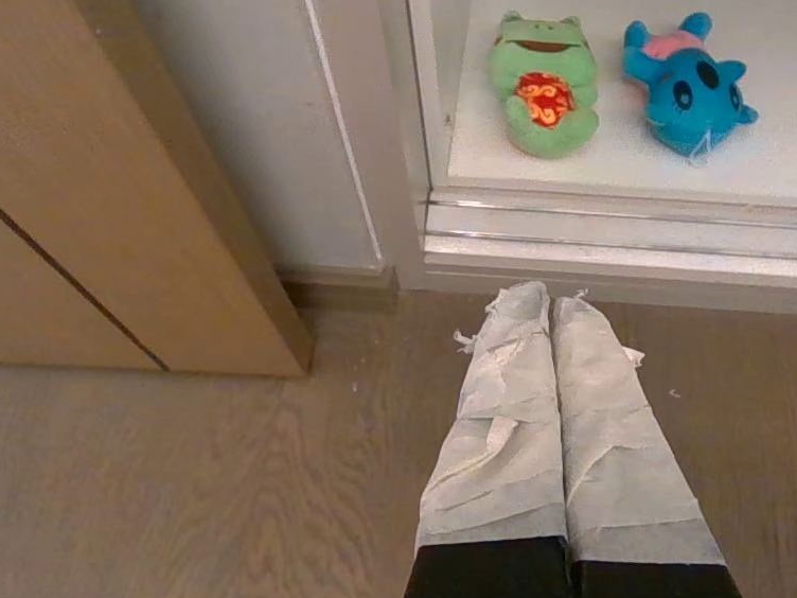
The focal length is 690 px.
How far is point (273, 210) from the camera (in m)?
0.660
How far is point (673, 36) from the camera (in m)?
0.796
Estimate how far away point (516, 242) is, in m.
0.764
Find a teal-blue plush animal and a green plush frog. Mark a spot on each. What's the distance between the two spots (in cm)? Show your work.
Teal-blue plush animal: pixel (695, 103), depth ≈ 73.0 cm
Green plush frog: pixel (541, 60), depth ≈ 76.7 cm
Gap in the image plane ≈ 17.2 cm
Depth gap = 76.7 - 73.0 = 3.7 cm
Total distance = √(gap in the image plane² + depth gap²) = √(17.2² + 3.7²) = 17.6 cm
